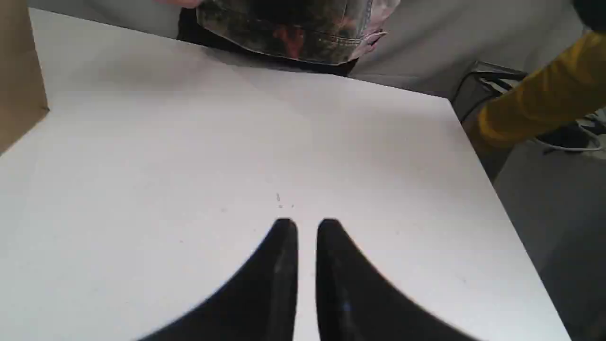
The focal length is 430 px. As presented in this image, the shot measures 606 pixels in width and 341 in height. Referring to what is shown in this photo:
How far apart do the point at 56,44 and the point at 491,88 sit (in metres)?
1.01

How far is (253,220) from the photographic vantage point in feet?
1.24

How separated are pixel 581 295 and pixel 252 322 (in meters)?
1.31

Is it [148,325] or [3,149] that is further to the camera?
[3,149]

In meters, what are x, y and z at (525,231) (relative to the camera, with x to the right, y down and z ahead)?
(0.528, 0.207, 1.051)

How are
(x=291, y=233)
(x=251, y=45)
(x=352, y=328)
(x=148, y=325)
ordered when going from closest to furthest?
(x=352, y=328)
(x=291, y=233)
(x=148, y=325)
(x=251, y=45)

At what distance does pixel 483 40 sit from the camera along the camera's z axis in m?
1.21

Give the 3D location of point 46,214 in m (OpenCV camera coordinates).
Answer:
(-0.199, 0.053, 0.331)

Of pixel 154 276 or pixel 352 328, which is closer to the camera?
pixel 352 328

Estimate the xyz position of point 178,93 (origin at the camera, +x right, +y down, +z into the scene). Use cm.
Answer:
(-15.6, -6.3, 52.4)

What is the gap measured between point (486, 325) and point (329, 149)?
0.781 ft

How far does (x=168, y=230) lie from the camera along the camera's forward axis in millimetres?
346

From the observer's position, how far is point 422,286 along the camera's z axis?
358 millimetres

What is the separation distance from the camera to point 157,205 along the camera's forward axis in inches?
14.38

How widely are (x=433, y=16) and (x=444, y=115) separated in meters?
0.62

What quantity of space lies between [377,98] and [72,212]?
0.44 metres

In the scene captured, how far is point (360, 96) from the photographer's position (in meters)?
0.64

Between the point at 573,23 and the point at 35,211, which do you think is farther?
the point at 573,23

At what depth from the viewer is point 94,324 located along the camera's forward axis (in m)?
0.27

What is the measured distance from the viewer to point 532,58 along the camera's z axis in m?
1.24

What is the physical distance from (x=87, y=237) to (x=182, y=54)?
13.94 inches

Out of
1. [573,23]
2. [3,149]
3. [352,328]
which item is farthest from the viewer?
[573,23]

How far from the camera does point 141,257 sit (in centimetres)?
31.9
